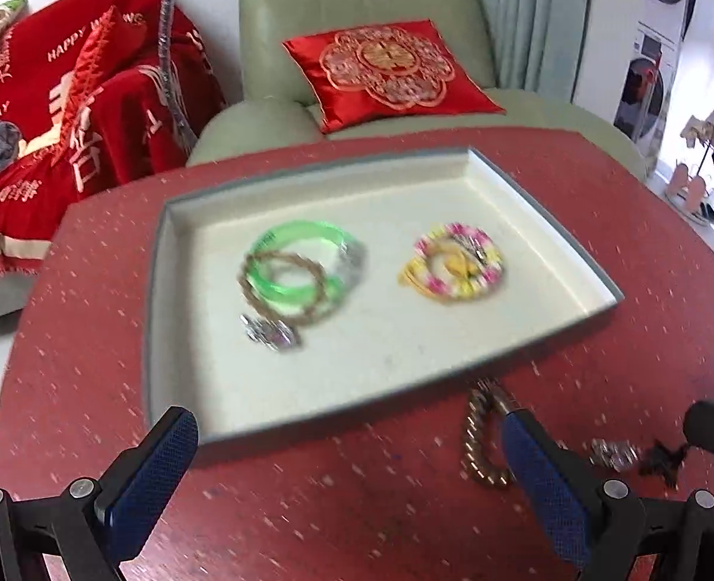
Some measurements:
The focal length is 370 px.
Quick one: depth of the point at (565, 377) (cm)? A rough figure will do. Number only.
20
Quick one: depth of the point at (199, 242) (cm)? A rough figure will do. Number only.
29
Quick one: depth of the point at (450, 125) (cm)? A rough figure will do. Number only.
67
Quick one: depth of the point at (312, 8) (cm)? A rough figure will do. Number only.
81
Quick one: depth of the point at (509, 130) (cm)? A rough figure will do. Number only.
46
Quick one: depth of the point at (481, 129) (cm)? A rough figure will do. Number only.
45
